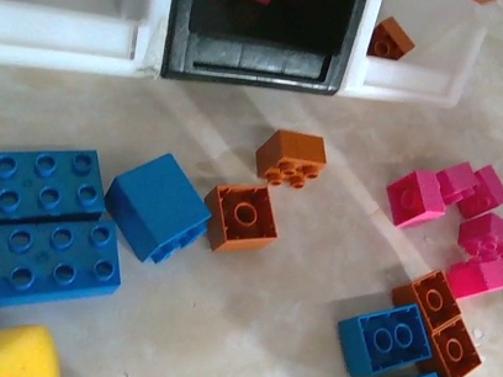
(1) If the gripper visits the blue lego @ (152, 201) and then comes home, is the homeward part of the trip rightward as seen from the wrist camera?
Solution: yes
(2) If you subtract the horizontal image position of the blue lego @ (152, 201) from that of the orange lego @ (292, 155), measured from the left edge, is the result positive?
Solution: yes
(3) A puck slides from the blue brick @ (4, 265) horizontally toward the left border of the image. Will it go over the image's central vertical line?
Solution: no
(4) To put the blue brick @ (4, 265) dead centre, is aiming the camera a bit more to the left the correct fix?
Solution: yes
